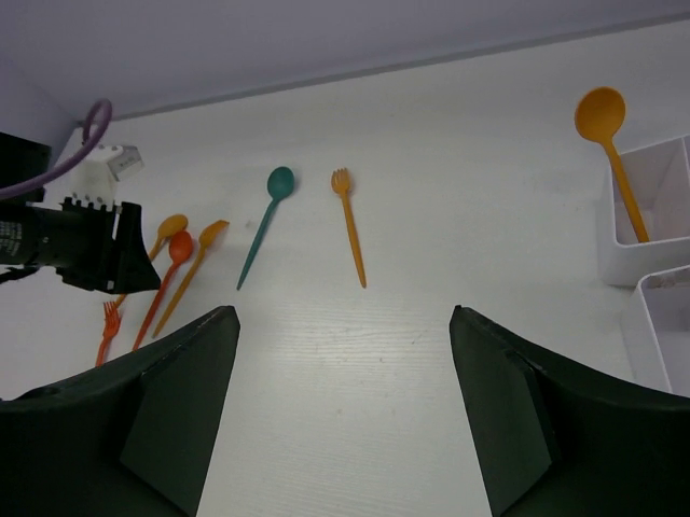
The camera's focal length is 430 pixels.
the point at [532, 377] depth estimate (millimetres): 85
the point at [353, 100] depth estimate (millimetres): 613
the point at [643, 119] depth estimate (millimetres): 449
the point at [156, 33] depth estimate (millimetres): 661
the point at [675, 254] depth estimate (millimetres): 313
